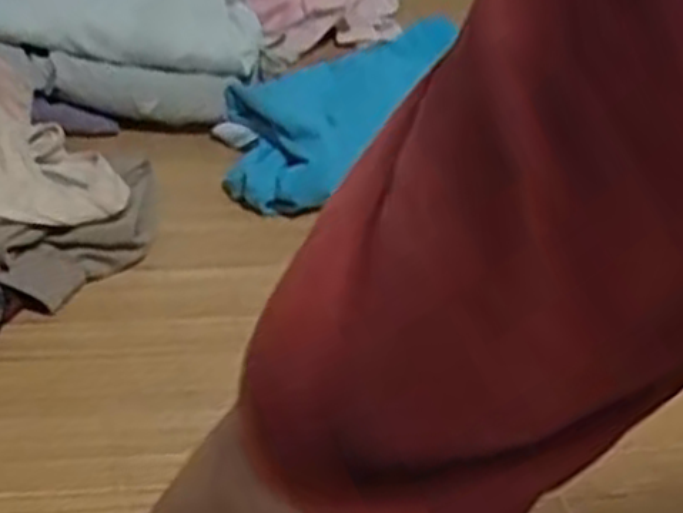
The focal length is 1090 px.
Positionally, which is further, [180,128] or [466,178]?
[180,128]

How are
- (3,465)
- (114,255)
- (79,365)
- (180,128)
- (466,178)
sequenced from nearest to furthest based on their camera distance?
(466,178)
(3,465)
(79,365)
(114,255)
(180,128)

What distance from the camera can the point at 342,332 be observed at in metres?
0.299

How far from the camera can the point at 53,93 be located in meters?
0.988

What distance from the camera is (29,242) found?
0.824m

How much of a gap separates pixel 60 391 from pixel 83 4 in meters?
0.429

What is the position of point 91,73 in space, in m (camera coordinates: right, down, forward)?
(-0.232, -0.170, 1.007)

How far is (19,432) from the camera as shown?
2.372 ft

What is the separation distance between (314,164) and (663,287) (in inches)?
27.39

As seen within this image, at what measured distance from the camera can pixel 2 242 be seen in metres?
0.810

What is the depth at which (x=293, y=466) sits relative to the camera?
291mm

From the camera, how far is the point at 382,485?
0.290m

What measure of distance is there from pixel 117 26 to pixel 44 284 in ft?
1.059

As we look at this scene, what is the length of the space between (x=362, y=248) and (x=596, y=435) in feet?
0.264

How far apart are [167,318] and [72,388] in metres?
0.107

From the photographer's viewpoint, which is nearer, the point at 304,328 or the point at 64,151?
the point at 304,328

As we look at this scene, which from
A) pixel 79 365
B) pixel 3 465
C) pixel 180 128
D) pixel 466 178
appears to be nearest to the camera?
pixel 466 178

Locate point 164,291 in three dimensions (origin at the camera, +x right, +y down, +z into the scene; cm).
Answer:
(-14.2, 2.8, 86.6)

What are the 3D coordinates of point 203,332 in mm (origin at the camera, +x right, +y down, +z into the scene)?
(-107, 59, 836)

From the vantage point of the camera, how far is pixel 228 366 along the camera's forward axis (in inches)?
31.83

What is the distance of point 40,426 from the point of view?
730mm

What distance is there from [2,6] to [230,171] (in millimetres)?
254

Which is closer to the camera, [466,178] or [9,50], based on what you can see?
[466,178]
